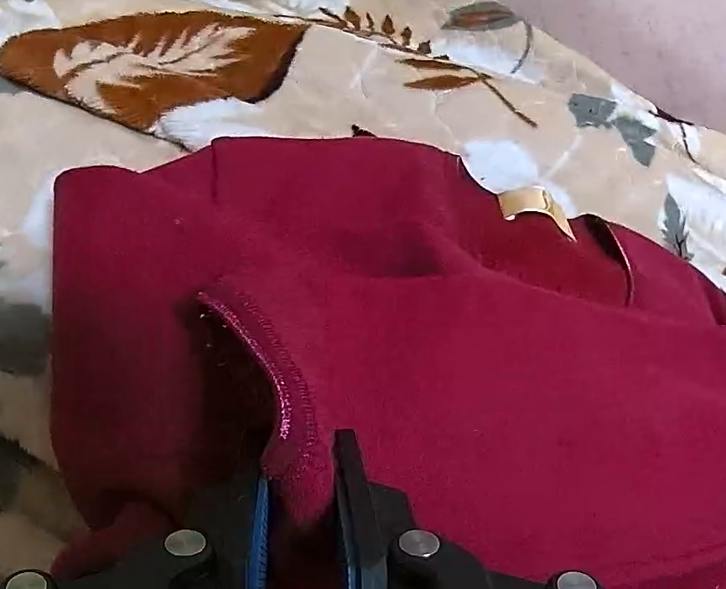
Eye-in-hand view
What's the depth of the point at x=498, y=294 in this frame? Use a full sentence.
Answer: The camera sees the point at x=498, y=294 at a depth of 0.169 meters.
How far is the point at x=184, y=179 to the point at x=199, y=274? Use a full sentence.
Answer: The distance of the point at x=184, y=179 from the point at x=199, y=274 is about 0.050 meters.
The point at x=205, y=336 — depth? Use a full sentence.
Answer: The point at x=205, y=336 has a depth from the camera of 0.119 meters.
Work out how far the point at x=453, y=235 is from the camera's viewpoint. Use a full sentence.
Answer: In this image, the depth of the point at x=453, y=235 is roughly 0.198 meters.
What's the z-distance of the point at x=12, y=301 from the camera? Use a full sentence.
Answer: The z-distance from the camera to the point at x=12, y=301 is 0.143 meters.
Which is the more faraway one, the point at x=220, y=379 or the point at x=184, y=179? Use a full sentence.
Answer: Of the two, the point at x=220, y=379 and the point at x=184, y=179, the farther is the point at x=184, y=179.
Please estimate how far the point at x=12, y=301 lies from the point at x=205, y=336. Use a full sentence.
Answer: The vector from the point at x=12, y=301 to the point at x=205, y=336 has a length of 0.082 meters.
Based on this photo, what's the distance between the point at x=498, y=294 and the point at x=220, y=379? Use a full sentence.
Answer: The Euclidean distance from the point at x=498, y=294 to the point at x=220, y=379 measures 0.097 meters.
